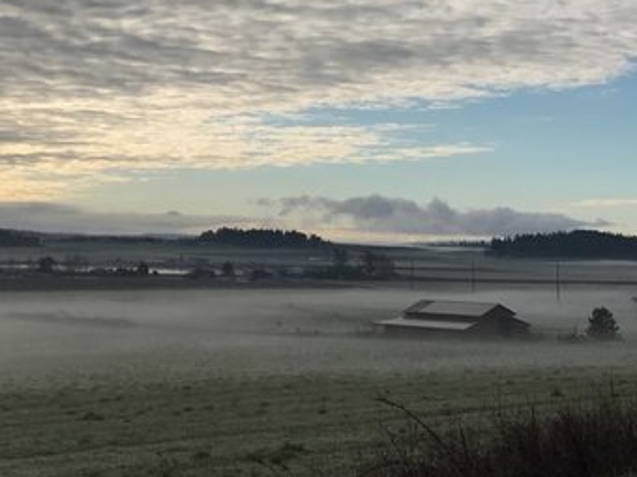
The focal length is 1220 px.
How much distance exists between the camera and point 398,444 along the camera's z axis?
61.2ft

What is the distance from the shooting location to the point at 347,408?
110 feet

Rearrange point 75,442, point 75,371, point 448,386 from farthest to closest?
point 75,371, point 448,386, point 75,442

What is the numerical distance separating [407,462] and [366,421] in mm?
15736

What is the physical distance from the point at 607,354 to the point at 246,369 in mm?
24492

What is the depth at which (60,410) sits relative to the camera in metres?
35.5

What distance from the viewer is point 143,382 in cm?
4941

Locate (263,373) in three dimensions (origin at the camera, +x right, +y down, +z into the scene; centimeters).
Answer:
(-256, 621, 5576)

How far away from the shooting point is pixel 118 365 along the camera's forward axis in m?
62.9

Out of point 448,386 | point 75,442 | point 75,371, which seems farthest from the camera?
point 75,371

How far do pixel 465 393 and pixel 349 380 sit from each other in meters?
11.2

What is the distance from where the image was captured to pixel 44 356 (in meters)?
72.7

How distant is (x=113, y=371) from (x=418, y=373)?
14.9m

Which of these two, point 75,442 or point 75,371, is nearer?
point 75,442

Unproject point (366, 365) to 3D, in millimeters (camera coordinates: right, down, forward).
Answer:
(2387, 6475, 61840)

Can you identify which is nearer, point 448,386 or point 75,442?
point 75,442

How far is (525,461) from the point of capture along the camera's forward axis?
46.6ft

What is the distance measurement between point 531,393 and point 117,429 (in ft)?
45.9

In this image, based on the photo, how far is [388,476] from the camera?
42.5ft

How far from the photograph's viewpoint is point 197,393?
41.9 meters

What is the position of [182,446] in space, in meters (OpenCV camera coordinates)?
(-2.74, 4.20, 24.39)

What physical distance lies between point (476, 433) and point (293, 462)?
3511mm
